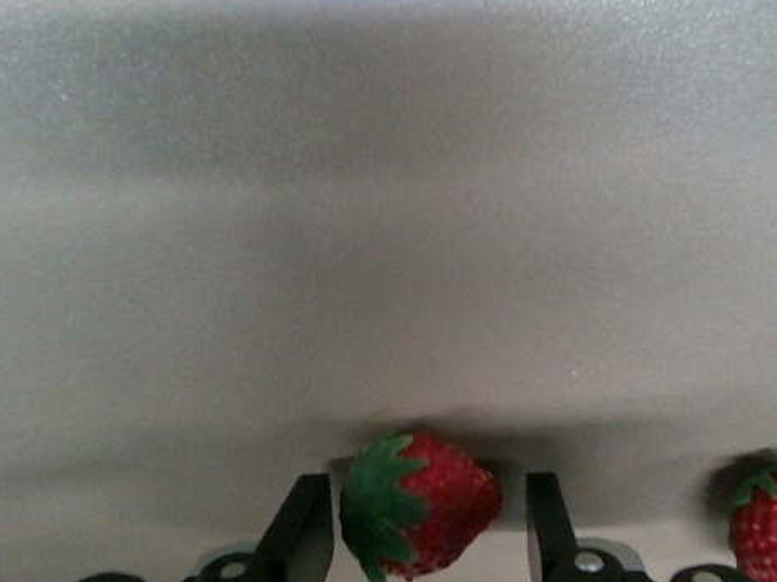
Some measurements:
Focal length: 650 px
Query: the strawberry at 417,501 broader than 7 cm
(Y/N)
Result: N
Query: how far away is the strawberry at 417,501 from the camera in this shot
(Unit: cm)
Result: 13.3
